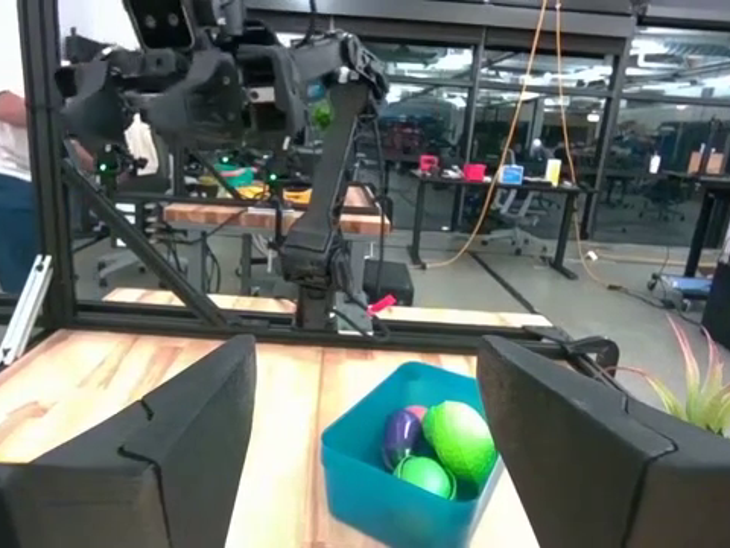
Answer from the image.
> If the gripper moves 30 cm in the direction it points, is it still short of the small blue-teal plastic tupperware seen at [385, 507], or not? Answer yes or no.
no
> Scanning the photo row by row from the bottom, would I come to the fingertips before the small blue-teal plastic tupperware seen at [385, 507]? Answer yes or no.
no
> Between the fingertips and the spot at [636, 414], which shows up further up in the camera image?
the fingertips
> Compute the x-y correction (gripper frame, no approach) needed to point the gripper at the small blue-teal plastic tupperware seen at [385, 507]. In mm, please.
right by 25 mm; down by 227 mm
